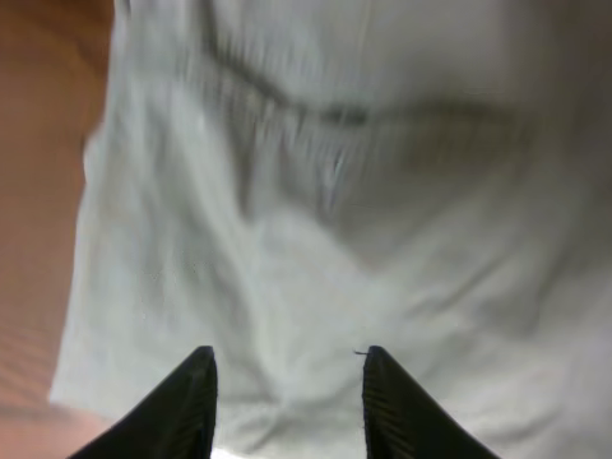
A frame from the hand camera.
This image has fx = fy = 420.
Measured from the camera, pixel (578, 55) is 178 mm away.
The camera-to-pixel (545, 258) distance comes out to 188 mm.
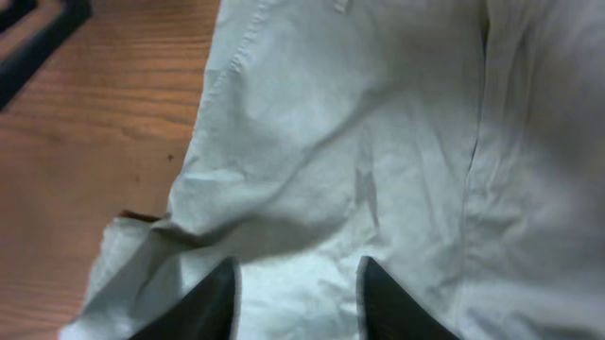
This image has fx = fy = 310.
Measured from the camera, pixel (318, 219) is 244 mm away.
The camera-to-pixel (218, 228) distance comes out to 261 mm.
